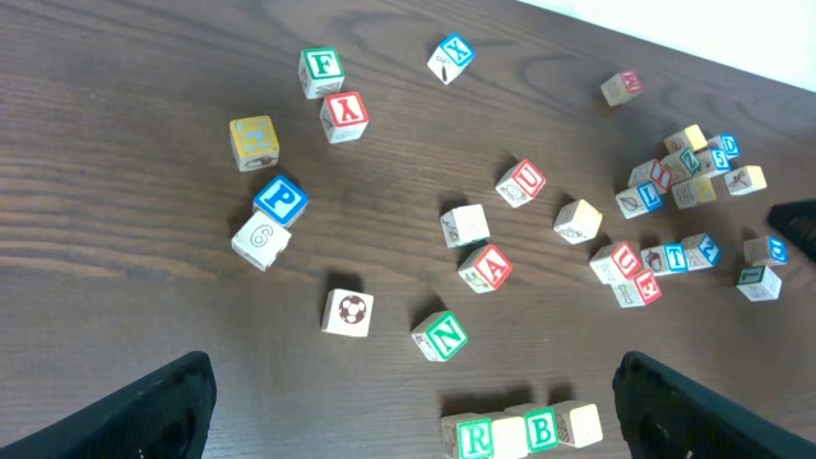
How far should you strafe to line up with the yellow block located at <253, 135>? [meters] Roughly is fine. 0.12 m left
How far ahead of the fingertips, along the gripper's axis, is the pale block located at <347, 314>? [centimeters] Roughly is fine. About 17 cm
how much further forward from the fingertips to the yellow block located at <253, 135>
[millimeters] About 240 mm
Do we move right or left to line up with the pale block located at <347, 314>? Left
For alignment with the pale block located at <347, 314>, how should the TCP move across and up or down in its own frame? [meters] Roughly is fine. 0.05 m left / 0.12 m down
